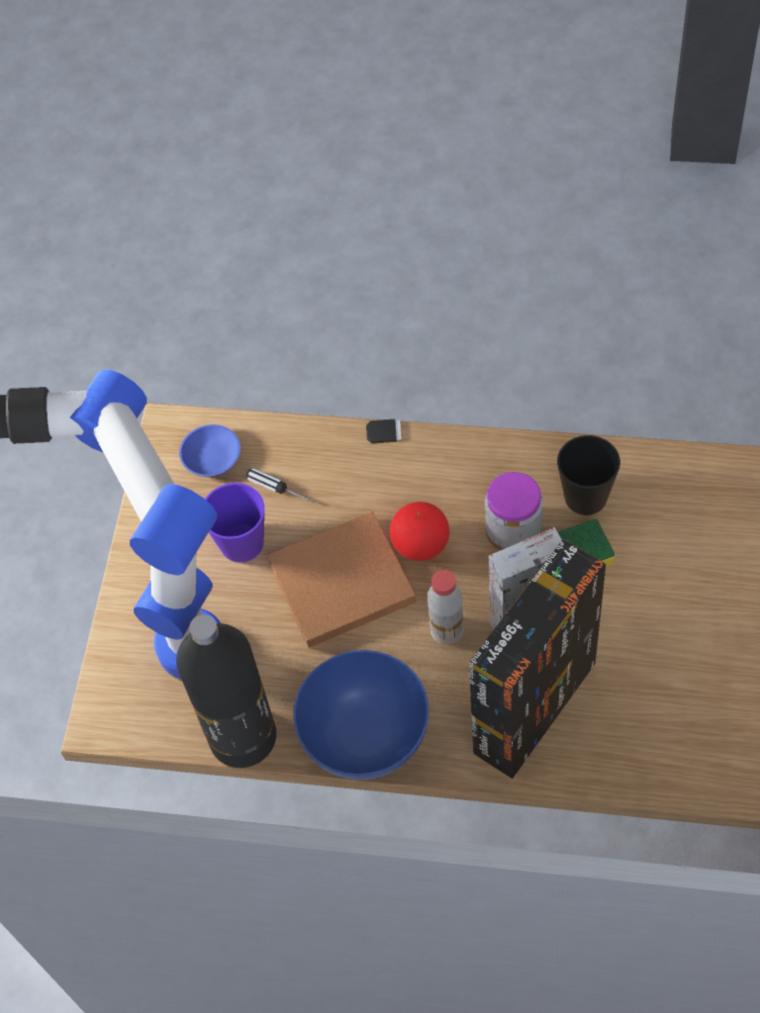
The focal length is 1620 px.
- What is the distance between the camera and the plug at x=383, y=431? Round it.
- 2.3 metres
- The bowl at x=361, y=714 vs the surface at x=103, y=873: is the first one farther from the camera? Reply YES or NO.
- YES
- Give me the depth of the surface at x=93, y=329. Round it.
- 3.5 metres
